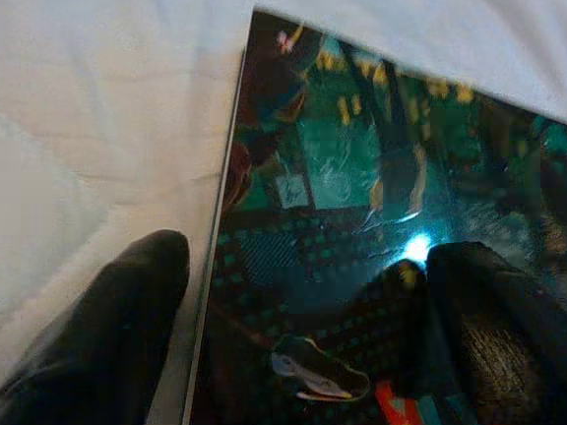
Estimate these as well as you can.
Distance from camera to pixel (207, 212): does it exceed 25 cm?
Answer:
no
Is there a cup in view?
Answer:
No
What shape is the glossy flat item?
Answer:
Rectangular, with straight edges
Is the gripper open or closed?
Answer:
Open
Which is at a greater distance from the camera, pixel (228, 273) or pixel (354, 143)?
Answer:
pixel (354, 143)
